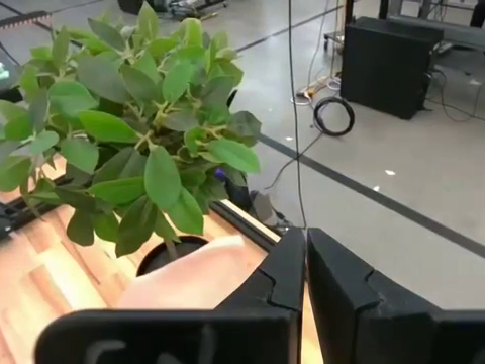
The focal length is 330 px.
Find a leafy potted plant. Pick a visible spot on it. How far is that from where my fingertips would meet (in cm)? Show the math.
Where the fingertips would meet: at (309, 241), depth ≈ 10.9 cm
Leafy potted plant: at (129, 131), depth ≈ 23.9 cm
Ahead = object depth − fingertip depth = 23.9 − 10.9 = 13.0 cm
Right of the fingertips ≈ -11.8 cm
Down from the fingertips ≈ -5.7 cm
Straight-line distance = √(ahead² + right² + down²) = √(13.0² + (-11.8)² + (-5.7)²) = 18.5 cm
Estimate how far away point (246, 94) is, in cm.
289.4
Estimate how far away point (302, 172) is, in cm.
210.1
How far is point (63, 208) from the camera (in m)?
0.71
